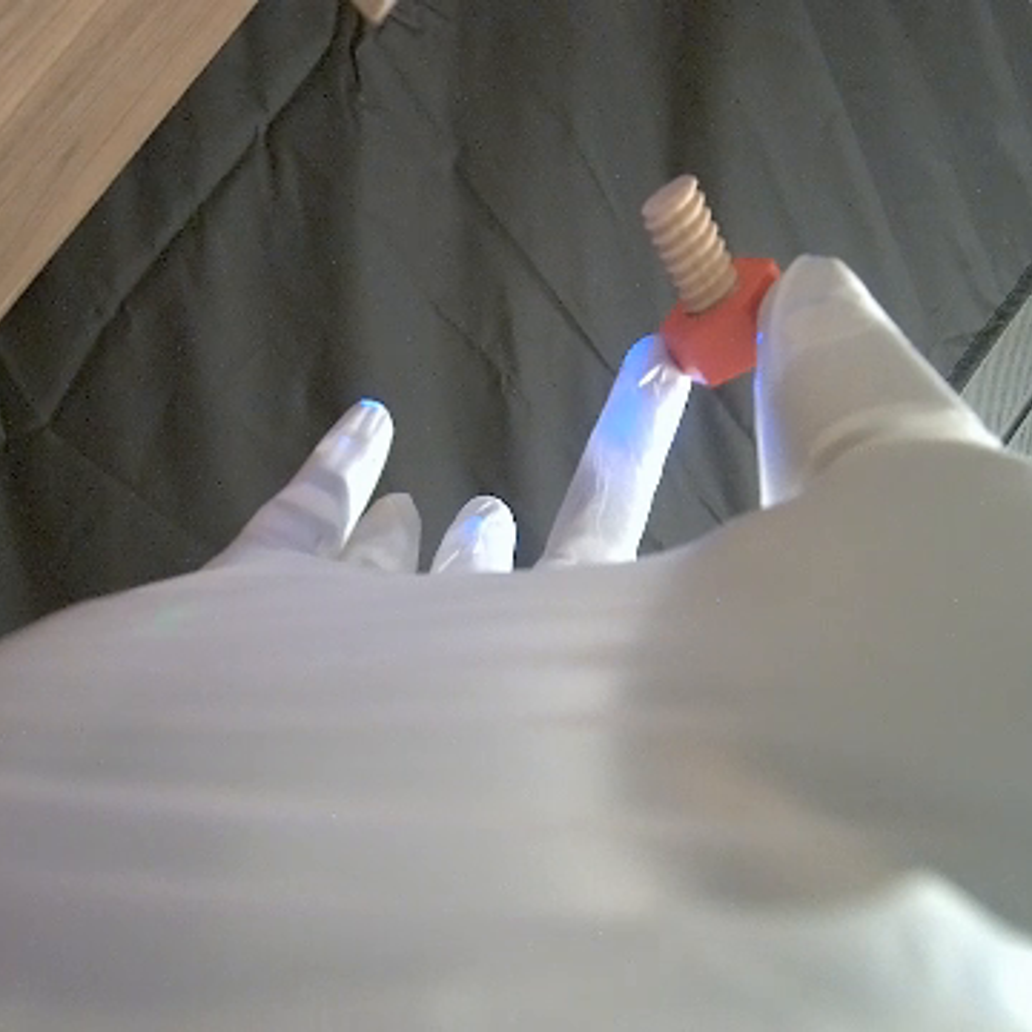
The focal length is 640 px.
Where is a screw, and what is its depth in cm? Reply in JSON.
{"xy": [698, 279], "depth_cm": 12.3}
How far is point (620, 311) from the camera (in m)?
0.656
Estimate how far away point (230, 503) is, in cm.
55.9
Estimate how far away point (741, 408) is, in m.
0.743
